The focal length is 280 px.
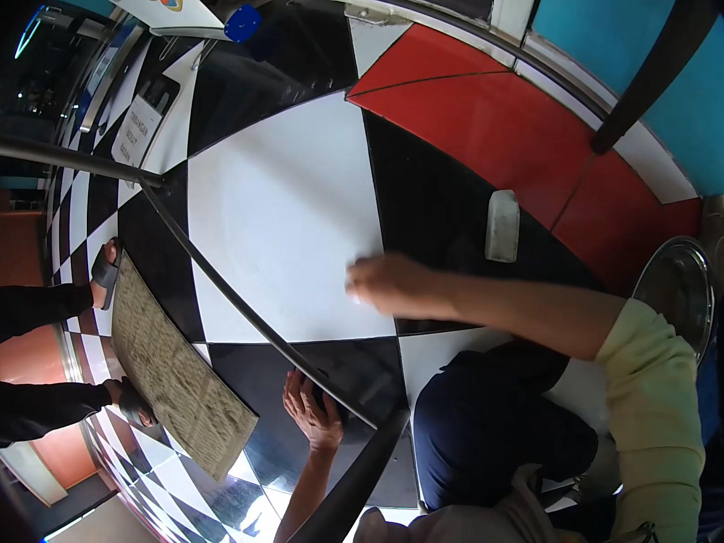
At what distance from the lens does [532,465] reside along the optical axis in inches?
9.83

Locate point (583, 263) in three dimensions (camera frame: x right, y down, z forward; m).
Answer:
(0.313, -0.012, 0.303)

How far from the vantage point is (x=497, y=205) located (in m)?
0.308

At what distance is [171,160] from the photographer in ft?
1.677

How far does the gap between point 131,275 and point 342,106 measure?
694 mm

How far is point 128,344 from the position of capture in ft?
2.056

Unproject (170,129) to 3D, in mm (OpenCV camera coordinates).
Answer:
(-483, -349, 506)

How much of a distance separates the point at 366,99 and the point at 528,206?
0.296 meters

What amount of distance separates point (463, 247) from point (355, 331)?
19.8 cm

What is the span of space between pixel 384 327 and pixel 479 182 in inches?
9.73

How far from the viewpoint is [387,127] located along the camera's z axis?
0.378m

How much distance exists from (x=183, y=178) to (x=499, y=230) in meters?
0.621

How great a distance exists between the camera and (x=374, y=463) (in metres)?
0.239

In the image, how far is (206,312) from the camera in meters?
0.510

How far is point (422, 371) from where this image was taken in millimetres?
394

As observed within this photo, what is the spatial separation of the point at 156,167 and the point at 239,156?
0.309 metres

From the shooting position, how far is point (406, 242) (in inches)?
14.98

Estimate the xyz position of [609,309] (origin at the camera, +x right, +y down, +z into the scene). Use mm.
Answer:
(216, 34, 171)
